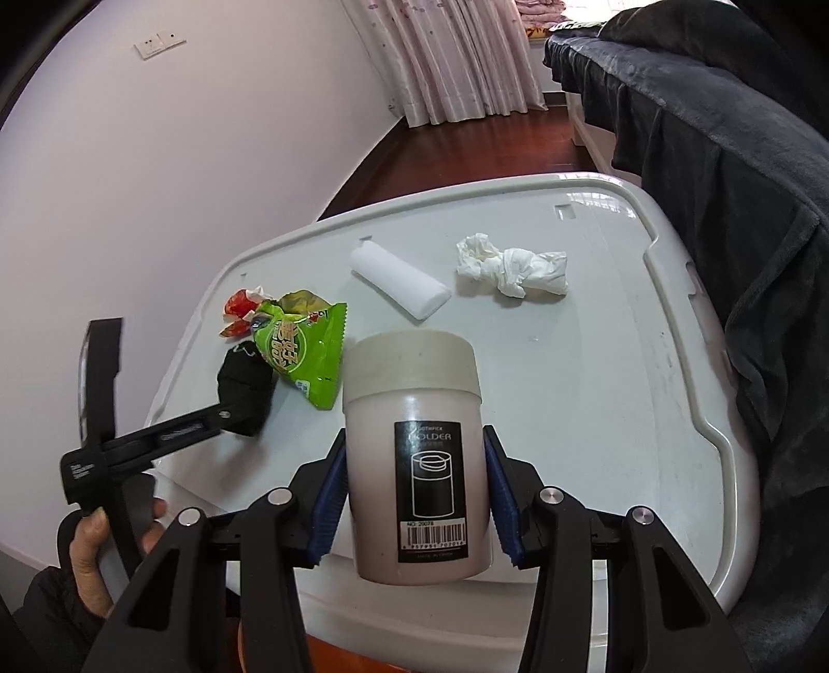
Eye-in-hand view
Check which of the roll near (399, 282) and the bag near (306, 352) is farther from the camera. The roll
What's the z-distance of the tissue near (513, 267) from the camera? 21.7 centimeters
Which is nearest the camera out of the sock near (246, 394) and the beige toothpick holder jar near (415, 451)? The beige toothpick holder jar
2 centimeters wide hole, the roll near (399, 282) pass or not No
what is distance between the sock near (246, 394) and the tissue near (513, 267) 23.3 centimeters
